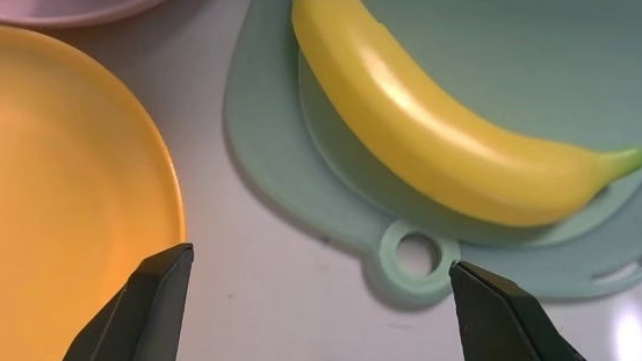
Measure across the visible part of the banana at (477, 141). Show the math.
True size ~ 13.6 cm
Edge pixels: (298, 42), (586, 202)
Size in pixels = sqrt((586 - 298)**2 + (202 - 42)**2) = 329 px
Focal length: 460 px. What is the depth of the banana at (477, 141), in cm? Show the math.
Depth = focal length * true size / size in pixels = 460 * 13.6 / 329 = 19.0 cm
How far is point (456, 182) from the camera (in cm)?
17.8
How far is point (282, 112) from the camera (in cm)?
21.3
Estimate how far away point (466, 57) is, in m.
0.211
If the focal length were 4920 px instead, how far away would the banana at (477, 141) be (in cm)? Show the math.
Depth = focal length * true size / size in pixels = 4920 * 13.6 / 329 = 203.4 cm
